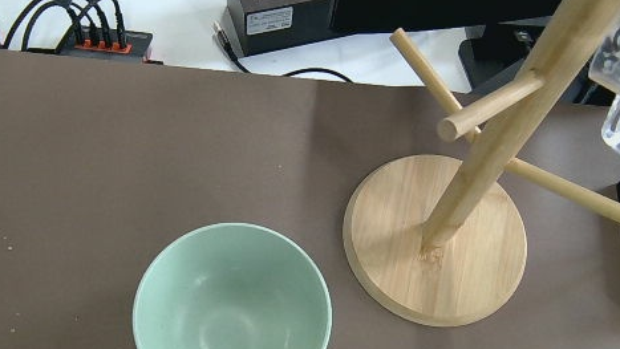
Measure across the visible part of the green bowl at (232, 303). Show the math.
Physical span ≈ 13.3 cm
Opposite edges: (133, 318), (331, 318)
Apparent span = 331 - 133 = 198 px
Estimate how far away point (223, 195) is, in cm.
51.2
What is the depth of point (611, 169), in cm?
54.4
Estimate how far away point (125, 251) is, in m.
0.488
